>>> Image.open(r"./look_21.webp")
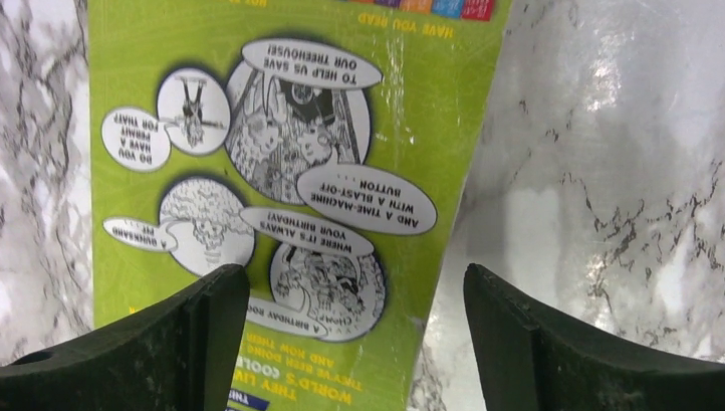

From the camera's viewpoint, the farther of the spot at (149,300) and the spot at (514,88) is the spot at (149,300).
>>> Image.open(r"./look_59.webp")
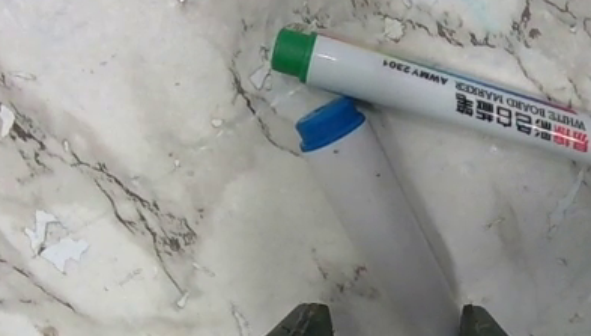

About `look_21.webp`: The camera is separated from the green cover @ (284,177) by fourteen centimetres.
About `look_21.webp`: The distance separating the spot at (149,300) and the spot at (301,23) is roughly twelve centimetres.
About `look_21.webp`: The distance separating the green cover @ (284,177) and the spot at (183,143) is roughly four centimetres.
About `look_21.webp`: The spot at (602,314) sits fifteen centimetres from the camera.
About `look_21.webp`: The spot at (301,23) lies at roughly thirteen centimetres from the camera.
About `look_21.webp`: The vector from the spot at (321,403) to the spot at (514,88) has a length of thirteen centimetres.
